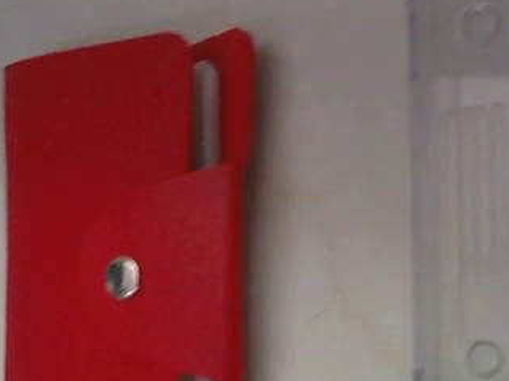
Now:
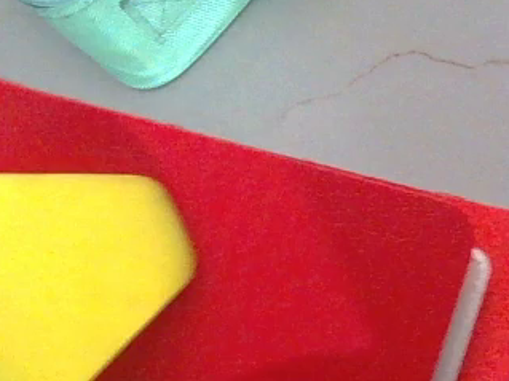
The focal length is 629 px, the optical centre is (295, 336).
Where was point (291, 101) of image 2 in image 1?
out of view
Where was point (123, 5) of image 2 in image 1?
out of view
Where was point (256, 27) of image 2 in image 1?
out of view
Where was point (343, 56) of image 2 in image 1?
out of view
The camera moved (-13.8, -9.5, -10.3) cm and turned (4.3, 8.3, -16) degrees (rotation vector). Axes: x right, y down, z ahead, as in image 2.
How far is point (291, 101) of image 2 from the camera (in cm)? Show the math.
Match in image 1: out of view, so can't triangulate
Depth by eye ≈ 32.1 cm
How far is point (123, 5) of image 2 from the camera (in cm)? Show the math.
Match in image 1: out of view, so can't triangulate
Depth by eye ≈ 28.9 cm
